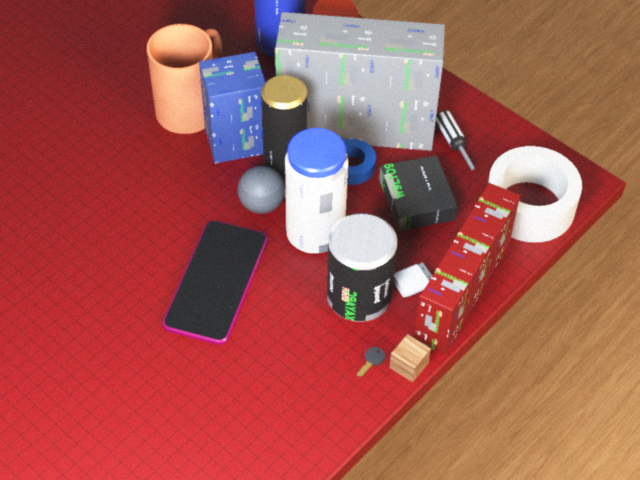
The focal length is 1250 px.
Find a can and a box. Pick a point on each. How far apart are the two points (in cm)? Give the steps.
Can: pixel (361, 267), depth ≈ 132.3 cm
Box: pixel (466, 268), depth ≈ 134.4 cm
Gap in the image plane ≈ 11.3 cm
Depth gap = 134.4 − 132.3 = 2.1 cm
Total distance = √(gap in the image plane² + depth gap²) = √(11.3² + 2.1²) = 11.5 cm
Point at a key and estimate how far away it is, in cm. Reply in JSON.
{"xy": [372, 359], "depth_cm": 137.6}
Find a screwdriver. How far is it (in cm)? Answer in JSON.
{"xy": [453, 134], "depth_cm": 155.2}
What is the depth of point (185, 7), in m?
1.713
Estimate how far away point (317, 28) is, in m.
1.467
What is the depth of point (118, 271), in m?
1.446
